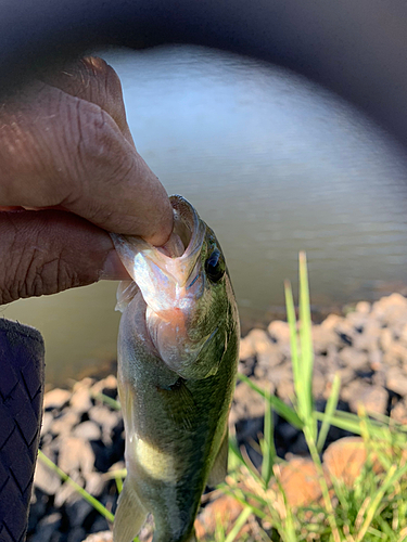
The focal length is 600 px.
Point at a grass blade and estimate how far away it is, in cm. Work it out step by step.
Position in the image: (306, 347)
Edges: (302, 252), (315, 436)
Size in pixels = √((315 − 302)² + (436 − 252)²) = 184 px
Real size ≈ 16.0 cm
Depth = focal length × real size ÷ size in pixels = 600 × 16.0 ÷ 184 = 52.2 cm
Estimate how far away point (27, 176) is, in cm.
28.1
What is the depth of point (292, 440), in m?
0.741
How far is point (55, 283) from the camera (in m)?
0.358
